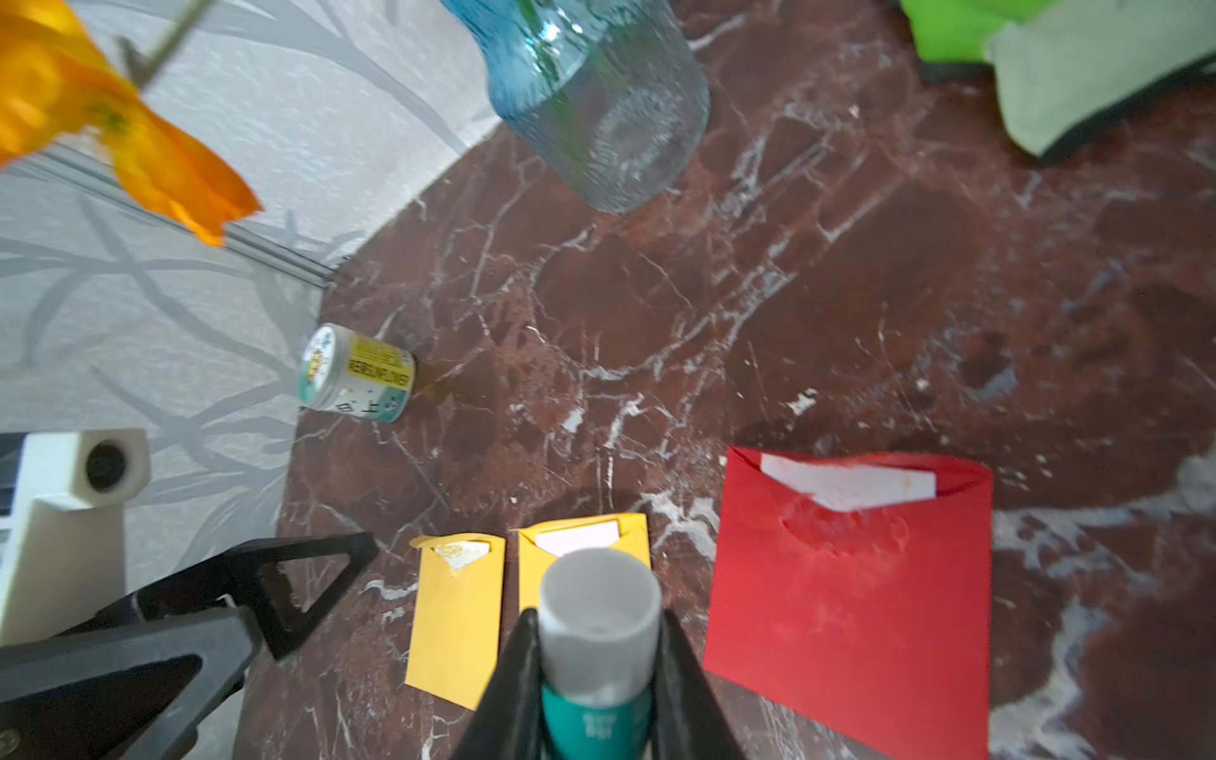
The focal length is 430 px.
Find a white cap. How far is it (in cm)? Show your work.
Location: (601, 597)
Edge pixels: (539, 627), (658, 627)
Apparent size = 658 - 539 = 119 px
Real size: about 2.1 cm
Distance = focal length * real size / apparent size = 430 * 2.1 / 119 = 7.6 cm
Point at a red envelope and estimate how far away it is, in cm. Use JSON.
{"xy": [850, 610], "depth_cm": 19.1}
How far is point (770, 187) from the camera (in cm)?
27.2
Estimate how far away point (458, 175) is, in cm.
54.0
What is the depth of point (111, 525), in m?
0.197
